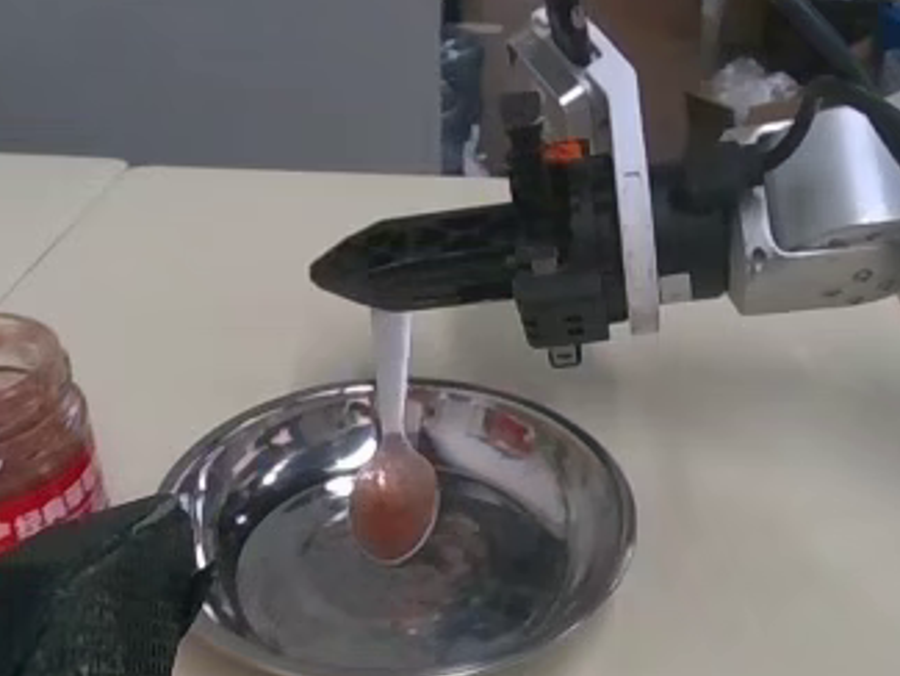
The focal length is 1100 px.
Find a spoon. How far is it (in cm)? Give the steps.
Pixel: (397, 500)
Edges: (396, 314), (396, 563)
Apparent size = 563 - 314 = 249 px
True size ≈ 8.0 cm
Depth = focal length * true size / apparent size = 1100 * 8.0 / 249 = 35.3 cm
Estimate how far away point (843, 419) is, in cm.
39.6
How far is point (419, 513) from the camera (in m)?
0.334
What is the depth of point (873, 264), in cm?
32.7
